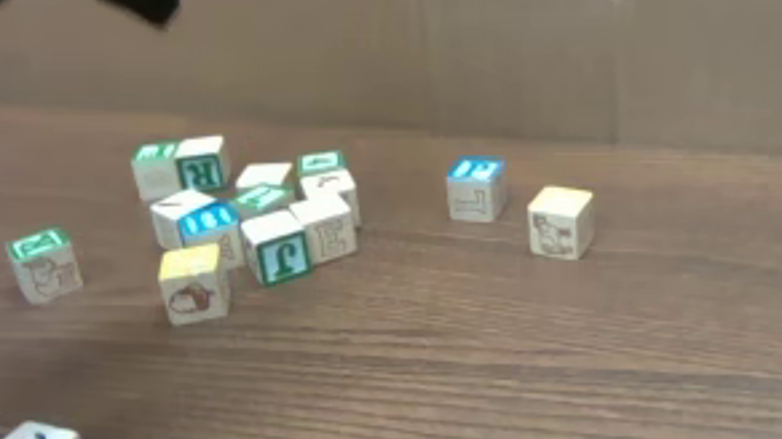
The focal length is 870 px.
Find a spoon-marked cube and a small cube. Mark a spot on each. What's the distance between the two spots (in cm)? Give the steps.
Spoon-marked cube: at (194, 269), depth ~ 46.3 cm
Small cube: at (561, 210), depth ~ 49.2 cm
Difference across the image ~ 20.0 cm
Depth difference = 49.2 - 46.3 = 2.9 cm
Straight-line distance = sqrt(difference across the image**2 + depth difference**2) = sqrt(20.0**2 + 2.9**2) = 20.2 cm
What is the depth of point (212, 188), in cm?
62.1
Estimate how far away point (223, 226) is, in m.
0.506
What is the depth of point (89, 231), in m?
0.580
